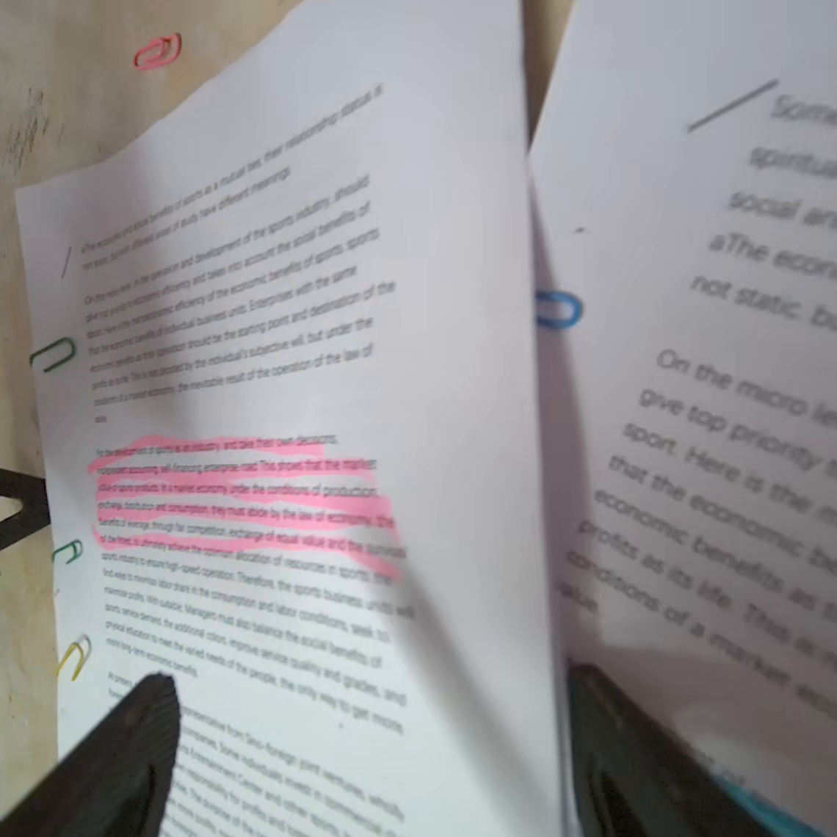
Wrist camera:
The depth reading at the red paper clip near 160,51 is 17.6 centimetres.
